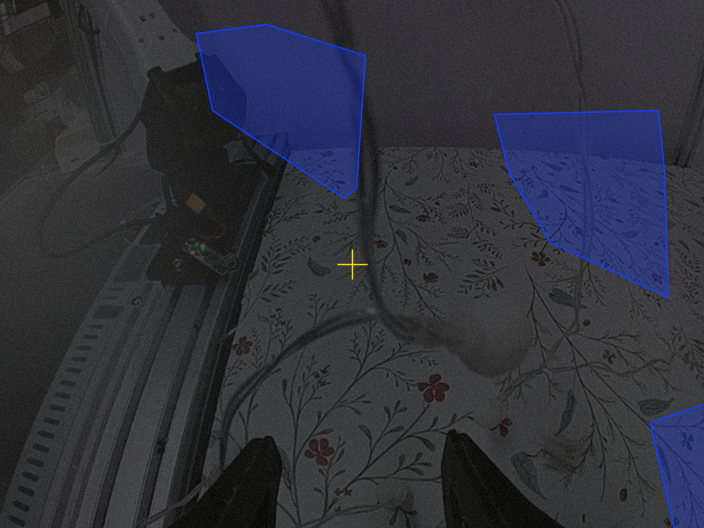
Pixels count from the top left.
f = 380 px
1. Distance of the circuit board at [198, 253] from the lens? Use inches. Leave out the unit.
11.5
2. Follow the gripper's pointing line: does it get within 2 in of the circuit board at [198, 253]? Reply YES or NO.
NO
